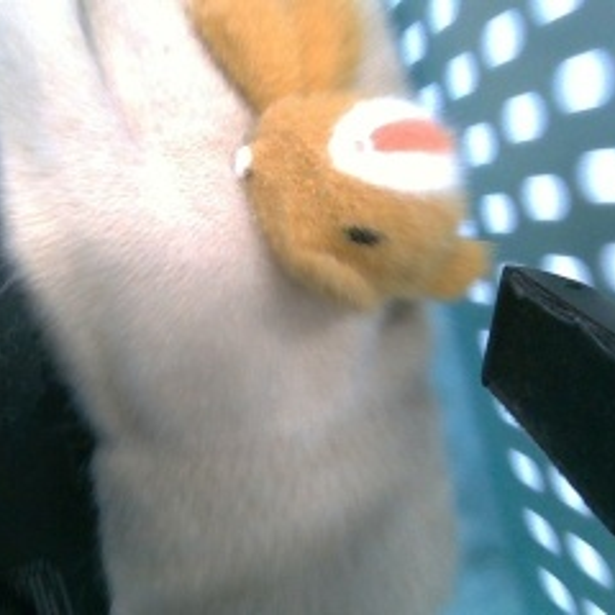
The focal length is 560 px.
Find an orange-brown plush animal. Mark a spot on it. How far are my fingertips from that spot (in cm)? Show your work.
Where the fingertips would meet: pixel (280, 317), depth ~ 11.2 cm
Orange-brown plush animal: pixel (349, 170), depth ~ 9.8 cm
Ahead = object depth - fingertip depth = 9.8 - 11.2 = -1.4 cm
Right of the fingertips ~ 1.1 cm
Down from the fingertips ~ -2.6 cm
Total distance = sqrt(ahead**2 + right**2 + down**2) = sqrt((-1.4)**2 + 1.1**2 + (-2.6)**2) = 3.2 cm
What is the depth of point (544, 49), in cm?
9.1
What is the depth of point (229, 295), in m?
0.108
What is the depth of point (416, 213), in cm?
9.9
